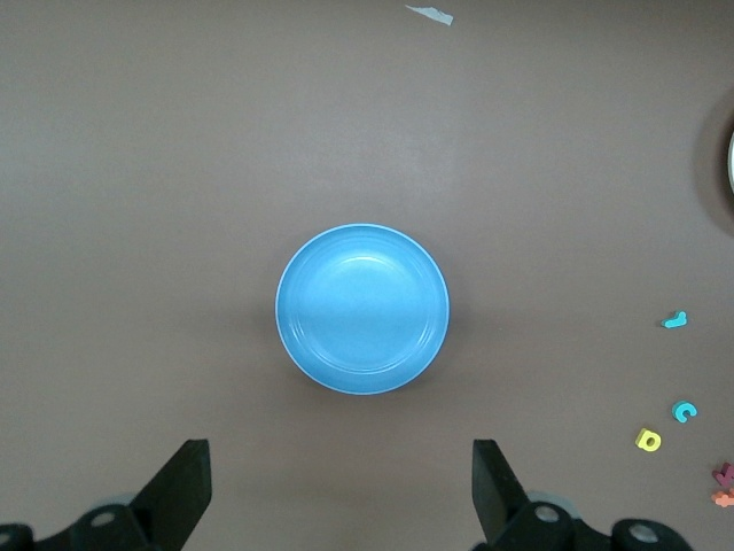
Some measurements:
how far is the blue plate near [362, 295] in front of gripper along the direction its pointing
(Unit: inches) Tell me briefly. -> Something like 14.2 inches.
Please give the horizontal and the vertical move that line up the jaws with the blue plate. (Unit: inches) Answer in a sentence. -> Shift it 0.0 inches to the right and 0.5 inches up.
